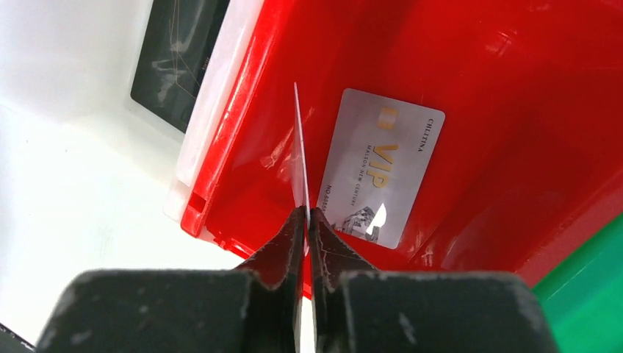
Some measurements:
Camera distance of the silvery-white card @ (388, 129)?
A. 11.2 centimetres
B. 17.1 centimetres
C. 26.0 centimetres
B
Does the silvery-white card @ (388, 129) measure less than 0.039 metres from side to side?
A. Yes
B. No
B
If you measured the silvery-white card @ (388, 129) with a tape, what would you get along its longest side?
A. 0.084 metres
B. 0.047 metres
A
